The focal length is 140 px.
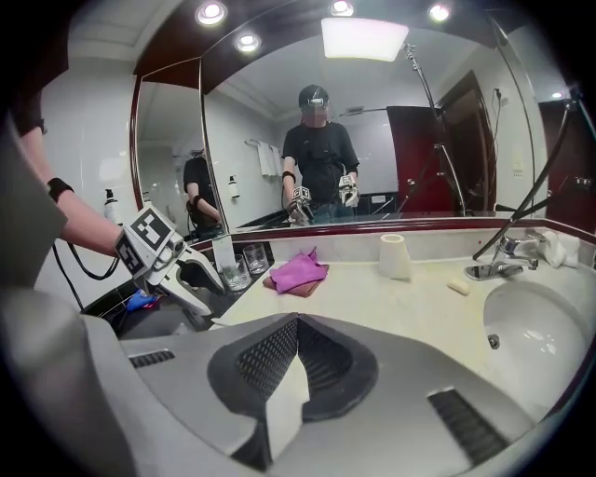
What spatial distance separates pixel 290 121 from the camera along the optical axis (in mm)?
1517

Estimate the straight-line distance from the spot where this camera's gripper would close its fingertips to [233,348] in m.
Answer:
0.06

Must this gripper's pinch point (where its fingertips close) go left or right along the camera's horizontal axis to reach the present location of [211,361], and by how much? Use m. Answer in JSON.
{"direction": "left", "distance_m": 0.028}

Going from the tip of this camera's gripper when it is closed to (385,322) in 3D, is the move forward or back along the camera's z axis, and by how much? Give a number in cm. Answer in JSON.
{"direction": "forward", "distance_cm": 11.4}

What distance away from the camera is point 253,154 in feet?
4.03

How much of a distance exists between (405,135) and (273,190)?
5.350ft

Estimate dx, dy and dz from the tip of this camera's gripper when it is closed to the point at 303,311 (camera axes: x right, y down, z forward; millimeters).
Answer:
(15, 100, 188)

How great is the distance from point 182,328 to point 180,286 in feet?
0.68

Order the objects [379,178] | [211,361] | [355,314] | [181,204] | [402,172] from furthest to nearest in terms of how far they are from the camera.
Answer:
1. [379,178]
2. [181,204]
3. [402,172]
4. [355,314]
5. [211,361]

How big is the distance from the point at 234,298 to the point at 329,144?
1.08m

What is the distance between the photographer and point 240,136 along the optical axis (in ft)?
3.43

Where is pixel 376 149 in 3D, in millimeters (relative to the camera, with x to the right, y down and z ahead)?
(1216, -1471, 1810)

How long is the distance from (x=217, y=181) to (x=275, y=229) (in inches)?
28.24

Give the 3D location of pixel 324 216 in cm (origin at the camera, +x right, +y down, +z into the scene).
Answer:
(19.9, -20.8, 109.0)

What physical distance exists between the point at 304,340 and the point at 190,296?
8.12 inches

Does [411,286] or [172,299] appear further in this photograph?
[411,286]

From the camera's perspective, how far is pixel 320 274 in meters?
0.38

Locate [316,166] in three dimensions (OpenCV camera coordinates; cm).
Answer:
(12.5, -57.0, 96.6)

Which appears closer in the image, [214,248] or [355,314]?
[355,314]

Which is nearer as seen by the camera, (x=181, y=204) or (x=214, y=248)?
(x=214, y=248)

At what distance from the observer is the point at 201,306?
193 millimetres

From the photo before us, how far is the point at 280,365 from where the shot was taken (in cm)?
7.5

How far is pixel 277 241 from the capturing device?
1.700 ft

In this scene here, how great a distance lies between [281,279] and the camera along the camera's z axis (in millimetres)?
376

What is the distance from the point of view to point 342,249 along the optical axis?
17.25 inches

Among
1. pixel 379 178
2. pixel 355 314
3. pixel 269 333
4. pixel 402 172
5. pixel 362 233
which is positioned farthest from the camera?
pixel 379 178

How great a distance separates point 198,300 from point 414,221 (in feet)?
1.77
